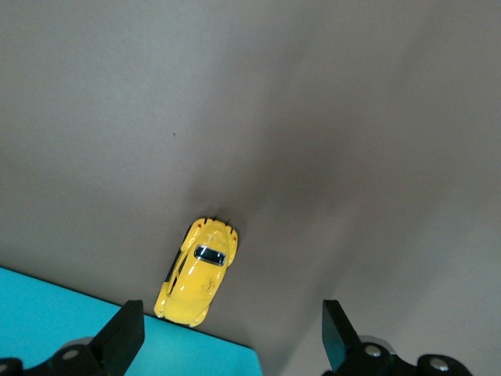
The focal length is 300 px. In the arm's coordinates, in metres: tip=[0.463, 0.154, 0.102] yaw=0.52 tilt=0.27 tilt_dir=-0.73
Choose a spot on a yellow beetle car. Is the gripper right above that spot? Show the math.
Yellow beetle car: pixel (207, 251)
Spot straight below the gripper: (229, 217)
Offset right in the picture ≈ -0.019 m
Offset up in the picture ≈ -0.015 m
Picture right, in the arm's axes = (cos(yaw), sin(yaw)) = (cos(0.52), sin(0.52)) = (0.868, 0.497)
Picture up, in the arm's axes = (-sin(yaw), cos(yaw)) = (-0.497, 0.868)
Move = offset right · picture right + offset up · picture up = -0.019 · (0.868, 0.497) + (-0.015) · (-0.497, 0.868) = (-0.009, -0.022) m
Goal = tip + move = (0.463, 0.154) + (-0.009, -0.022) = (0.454, 0.132) m
Distance to move = √((-0.009)² + (-0.022)²) = 0.024 m
Lined up (within 0.02 m)? 0.024 ≥ 0.02, so no
